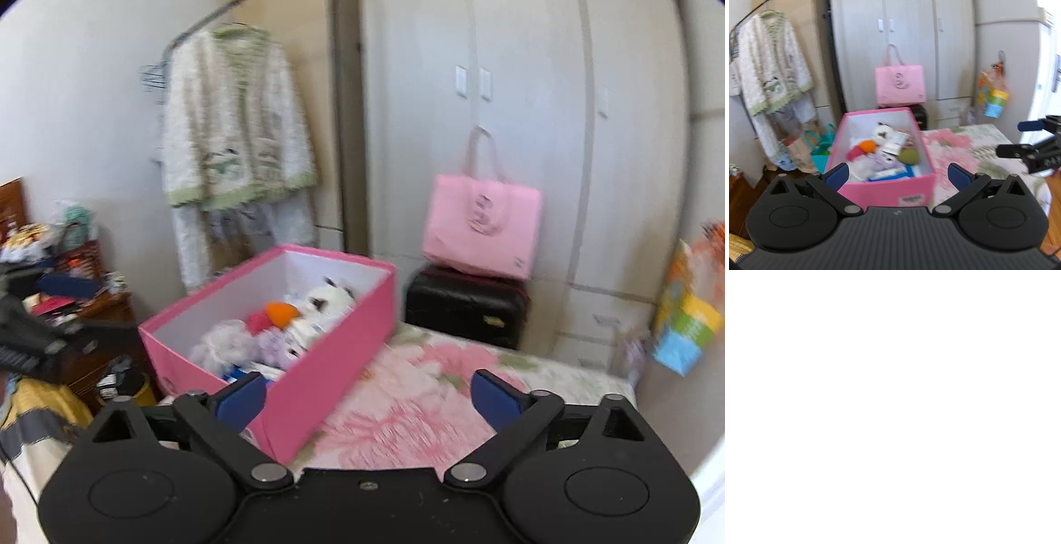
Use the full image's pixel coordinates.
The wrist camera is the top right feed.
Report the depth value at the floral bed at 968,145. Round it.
In camera coordinates, the floral bed at 968,145 has a depth of 19in.
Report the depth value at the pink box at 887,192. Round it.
In camera coordinates, the pink box at 887,192 has a depth of 10in.
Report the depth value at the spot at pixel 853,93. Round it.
In camera coordinates, the spot at pixel 853,93 has a depth of 42in.
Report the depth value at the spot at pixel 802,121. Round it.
In camera coordinates, the spot at pixel 802,121 has a depth of 43in.
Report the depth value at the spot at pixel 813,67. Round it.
In camera coordinates, the spot at pixel 813,67 has a depth of 40in.
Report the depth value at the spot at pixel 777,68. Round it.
In camera coordinates, the spot at pixel 777,68 has a depth of 27in.
